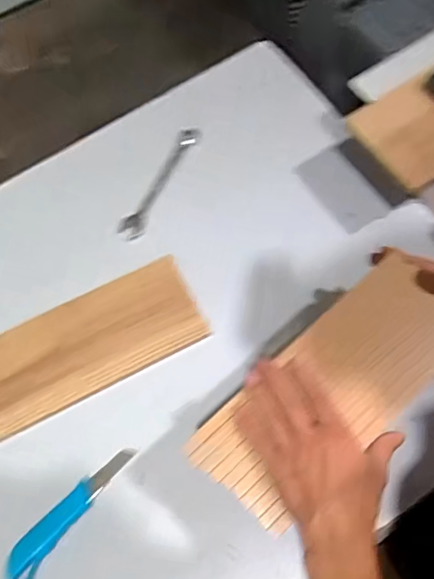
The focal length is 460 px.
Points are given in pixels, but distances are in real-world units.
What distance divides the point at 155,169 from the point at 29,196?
0.180 m

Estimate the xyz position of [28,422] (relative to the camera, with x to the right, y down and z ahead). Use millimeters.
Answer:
(-230, 169, 597)

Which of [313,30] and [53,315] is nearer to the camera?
[53,315]

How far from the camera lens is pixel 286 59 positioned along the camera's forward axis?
0.818m

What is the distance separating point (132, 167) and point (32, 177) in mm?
134

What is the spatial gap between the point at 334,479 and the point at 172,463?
252 millimetres

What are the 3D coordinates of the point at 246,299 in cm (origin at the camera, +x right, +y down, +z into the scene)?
(4.8, 1.8, 70.7)

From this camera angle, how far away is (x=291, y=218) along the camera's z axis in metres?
0.689

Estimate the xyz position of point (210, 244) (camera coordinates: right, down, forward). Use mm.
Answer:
(-4, -60, 695)

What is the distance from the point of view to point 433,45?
0.685 meters

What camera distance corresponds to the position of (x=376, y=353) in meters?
0.443

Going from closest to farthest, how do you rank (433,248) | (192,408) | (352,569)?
(352,569) → (192,408) → (433,248)

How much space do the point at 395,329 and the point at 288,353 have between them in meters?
0.112

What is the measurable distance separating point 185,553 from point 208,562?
0.093 feet

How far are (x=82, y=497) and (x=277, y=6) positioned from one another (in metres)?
1.070

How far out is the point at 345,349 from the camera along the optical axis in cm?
44.8

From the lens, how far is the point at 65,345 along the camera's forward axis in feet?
2.041

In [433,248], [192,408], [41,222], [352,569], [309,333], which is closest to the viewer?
[352,569]

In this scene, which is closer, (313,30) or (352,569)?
(352,569)

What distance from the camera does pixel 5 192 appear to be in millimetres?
702

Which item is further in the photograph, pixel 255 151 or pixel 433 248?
pixel 255 151

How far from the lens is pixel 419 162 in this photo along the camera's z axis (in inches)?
22.79

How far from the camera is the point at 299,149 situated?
73.5 centimetres
